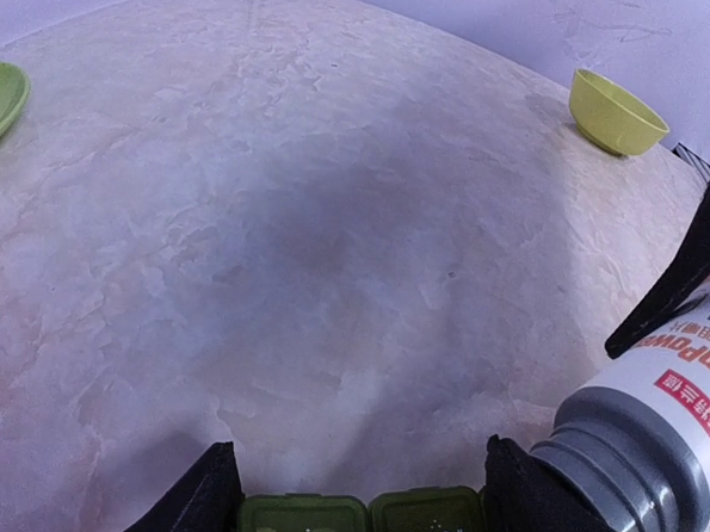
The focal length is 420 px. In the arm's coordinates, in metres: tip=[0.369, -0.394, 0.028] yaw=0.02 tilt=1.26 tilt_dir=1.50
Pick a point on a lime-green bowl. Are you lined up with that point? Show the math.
Lime-green bowl: at (612, 117)
Going straight down, the gripper lands at: (346, 482)
Gap right in the image ~ 0.232 m
Gap up in the image ~ 0.274 m
Image right, in the arm's axes = (cos(yaw), sin(yaw)) = (cos(0.02), sin(0.02)) = (1.000, 0.020)
Image up, in the arm's axes = (-sin(yaw), cos(yaw)) = (-0.020, 1.000)
Move = gap right * image right + gap up * image up = 0.232 * (1.000, 0.020) + 0.274 * (-0.020, 1.000) = (0.227, 0.279) m
Goal = tip + move = (0.369, -0.394) + (0.227, 0.279) = (0.596, -0.115) m
Distance to move = sqrt(0.227**2 + 0.279**2) = 0.360 m
Lined up (within 0.02 m)? 0.360 >= 0.02, so no
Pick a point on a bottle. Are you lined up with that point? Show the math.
Bottle: at (644, 439)
Going straight down, the gripper lands at: (346, 482)
Gap right in the image ~ 0.046 m
Gap up in the image ~ -0.013 m (measured in the arm's xy plane; from this camera angle, the point appears above the landing spot)
Image right, in the arm's axes = (cos(yaw), sin(yaw)) = (cos(0.02), sin(0.02)) = (1.000, 0.020)
Image up, in the arm's axes = (-sin(yaw), cos(yaw)) = (-0.020, 1.000)
Move = gap right * image right + gap up * image up = 0.046 * (1.000, 0.020) + (-0.013) * (-0.020, 1.000) = (0.046, -0.012) m
Goal = tip + move = (0.369, -0.394) + (0.046, -0.012) = (0.415, -0.406) m
Distance to move = sqrt(0.046**2 + (-0.012)**2) = 0.048 m
Lined up (within 0.02 m)? 0.048 >= 0.02, so no
